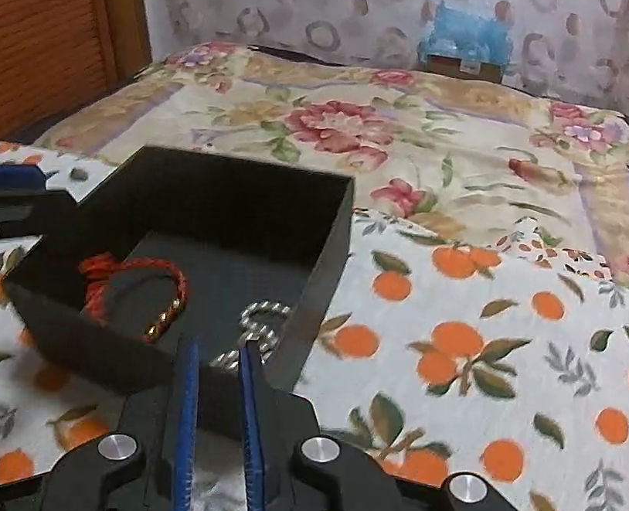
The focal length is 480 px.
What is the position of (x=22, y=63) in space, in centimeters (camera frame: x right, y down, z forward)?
(-67.8, -46.6, 91.3)

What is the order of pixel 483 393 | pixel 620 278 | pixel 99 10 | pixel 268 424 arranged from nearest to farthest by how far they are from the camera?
1. pixel 268 424
2. pixel 483 393
3. pixel 620 278
4. pixel 99 10

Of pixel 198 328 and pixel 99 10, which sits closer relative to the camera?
pixel 198 328

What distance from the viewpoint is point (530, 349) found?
0.232 metres

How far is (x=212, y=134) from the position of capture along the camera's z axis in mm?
1024

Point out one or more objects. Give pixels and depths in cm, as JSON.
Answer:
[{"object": "floral quilt", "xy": [383, 135], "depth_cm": 103.2}]

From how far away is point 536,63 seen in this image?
1.728m

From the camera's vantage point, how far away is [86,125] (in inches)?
36.56

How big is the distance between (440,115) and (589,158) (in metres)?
0.396

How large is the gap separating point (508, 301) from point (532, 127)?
102.9 centimetres

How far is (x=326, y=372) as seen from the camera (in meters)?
0.221

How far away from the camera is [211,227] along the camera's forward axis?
28.2 centimetres

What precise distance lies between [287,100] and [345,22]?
3.131 ft

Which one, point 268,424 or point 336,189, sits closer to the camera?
point 268,424

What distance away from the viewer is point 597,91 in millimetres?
1666

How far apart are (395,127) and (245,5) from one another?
4.304 ft

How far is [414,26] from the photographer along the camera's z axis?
183.4 centimetres

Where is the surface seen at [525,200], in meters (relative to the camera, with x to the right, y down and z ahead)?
(0.408, -0.099, 0.848)
